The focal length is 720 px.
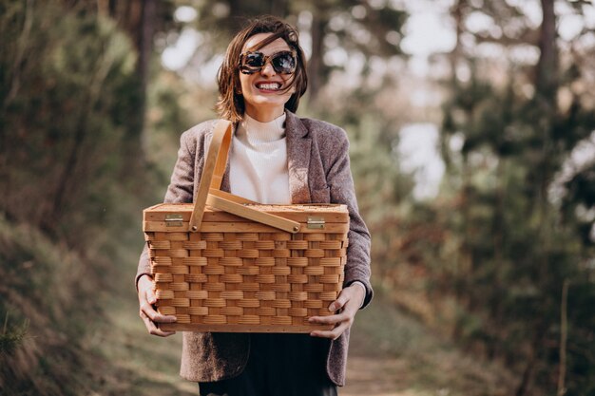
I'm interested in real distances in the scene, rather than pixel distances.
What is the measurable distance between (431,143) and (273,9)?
348 inches

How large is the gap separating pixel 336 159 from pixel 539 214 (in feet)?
14.8

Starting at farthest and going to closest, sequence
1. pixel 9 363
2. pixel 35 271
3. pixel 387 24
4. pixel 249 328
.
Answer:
pixel 387 24 → pixel 35 271 → pixel 9 363 → pixel 249 328

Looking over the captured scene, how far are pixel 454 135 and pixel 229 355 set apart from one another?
18.4 ft

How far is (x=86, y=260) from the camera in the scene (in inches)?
281

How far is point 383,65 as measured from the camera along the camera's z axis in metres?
18.8

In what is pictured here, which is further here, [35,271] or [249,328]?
[35,271]

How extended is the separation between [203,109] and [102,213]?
1387cm

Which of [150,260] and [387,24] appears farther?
[387,24]

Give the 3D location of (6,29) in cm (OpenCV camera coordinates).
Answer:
(-181, -104, 449)

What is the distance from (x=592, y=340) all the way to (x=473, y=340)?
2615 mm

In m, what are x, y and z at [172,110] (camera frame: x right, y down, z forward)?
(-2.80, -1.96, 16.19)

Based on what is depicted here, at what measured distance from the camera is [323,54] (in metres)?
17.8

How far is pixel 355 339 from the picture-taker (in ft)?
26.7

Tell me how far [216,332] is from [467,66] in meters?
5.57

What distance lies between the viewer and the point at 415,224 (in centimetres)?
1012

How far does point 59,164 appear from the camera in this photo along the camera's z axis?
20.1 feet

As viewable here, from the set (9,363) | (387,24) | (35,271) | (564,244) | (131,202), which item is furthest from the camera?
(387,24)

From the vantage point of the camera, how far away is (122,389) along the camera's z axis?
4512 millimetres

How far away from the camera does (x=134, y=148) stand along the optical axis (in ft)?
31.2

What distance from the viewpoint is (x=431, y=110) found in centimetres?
792

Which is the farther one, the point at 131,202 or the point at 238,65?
the point at 131,202

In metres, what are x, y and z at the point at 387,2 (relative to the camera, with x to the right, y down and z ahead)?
(2.01, -4.39, 16.22)
